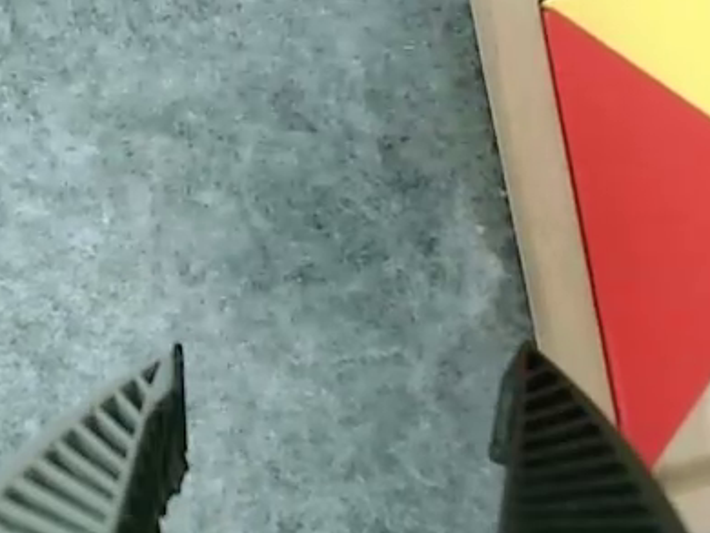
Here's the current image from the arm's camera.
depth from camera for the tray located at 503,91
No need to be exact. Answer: 16 centimetres, roughly.
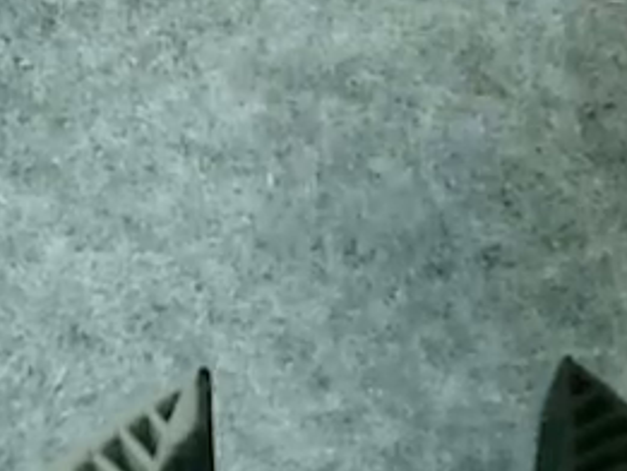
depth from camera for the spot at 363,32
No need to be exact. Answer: 19 centimetres, roughly.
